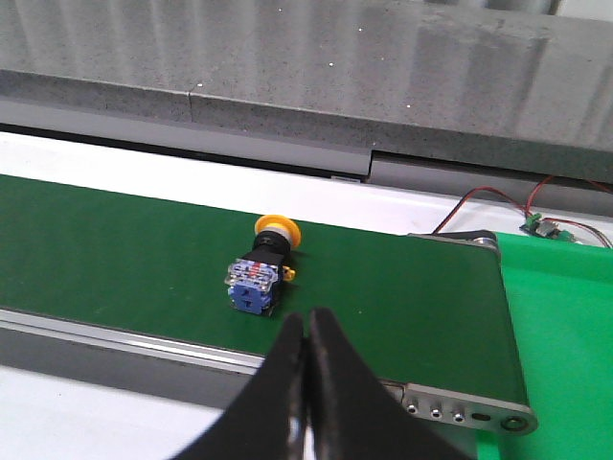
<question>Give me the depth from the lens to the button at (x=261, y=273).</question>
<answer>32.9 cm</answer>
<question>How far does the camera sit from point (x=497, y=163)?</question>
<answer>54.7 cm</answer>
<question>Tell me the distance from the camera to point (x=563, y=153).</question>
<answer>52.6 cm</answer>
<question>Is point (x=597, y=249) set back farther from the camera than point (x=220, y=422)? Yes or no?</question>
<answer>yes</answer>
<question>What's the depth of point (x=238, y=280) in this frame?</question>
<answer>32.5 cm</answer>
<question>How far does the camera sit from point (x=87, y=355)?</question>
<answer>34.7 cm</answer>
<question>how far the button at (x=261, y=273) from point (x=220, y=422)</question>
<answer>26.0 cm</answer>
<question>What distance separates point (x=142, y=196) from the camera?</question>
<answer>44.5 cm</answer>
